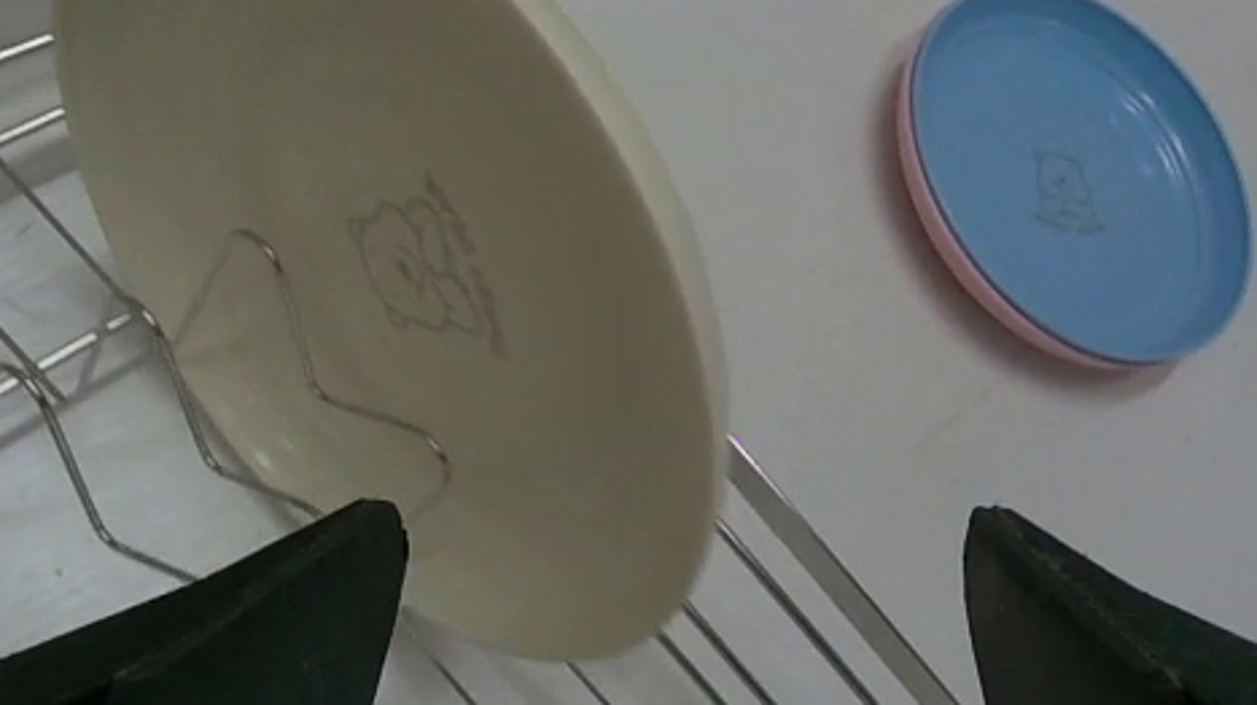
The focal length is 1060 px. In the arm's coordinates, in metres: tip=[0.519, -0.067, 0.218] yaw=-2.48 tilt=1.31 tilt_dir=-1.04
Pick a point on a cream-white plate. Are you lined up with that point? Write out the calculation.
Cream-white plate: pixel (308, 63)
Going straight down, the gripper lands at: (403, 698)
Offset right in the image ≈ -0.059 m
Offset up in the image ≈ 0.110 m
Image right, in the arm's axes = (cos(yaw), sin(yaw)) = (cos(-2.48), sin(-2.48)) = (-0.789, -0.614)
Image up, in the arm's axes = (-sin(yaw), cos(yaw)) = (0.614, -0.789)
Move = offset right · image right + offset up · image up = -0.059 · (-0.789, -0.614) + 0.110 · (0.614, -0.789) = (0.114, -0.051) m
New position = tip + move = (0.519, -0.067) + (0.114, -0.051) = (0.633, -0.118) m
Distance to move = √(0.114² + (-0.051)²) = 0.125 m
Lined up (within 0.02 m)? 0.125 ≥ 0.02, so no
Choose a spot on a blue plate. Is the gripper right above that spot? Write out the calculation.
Blue plate: pixel (1086, 184)
Going straight down, the gripper lands at: (403, 698)
Offset right in the image ≈ 0.299 m
Offset up in the image ≈ 0.264 m
Image right, in the arm's axes = (cos(yaw), sin(yaw)) = (cos(-2.48), sin(-2.48)) = (-0.789, -0.614)
Image up, in the arm's axes = (-sin(yaw), cos(yaw)) = (0.614, -0.789)
Move = offset right · image right + offset up · image up = 0.299 · (-0.789, -0.614) + 0.264 · (0.614, -0.789) = (-0.074, -0.392) m
New position = tip + move = (0.519, -0.067) + (-0.074, -0.392) = (0.445, -0.459) m
Distance to move = √((-0.074)² + (-0.392)²) = 0.399 m
Lined up (within 0.02 m)? 0.399 ≥ 0.02, so no
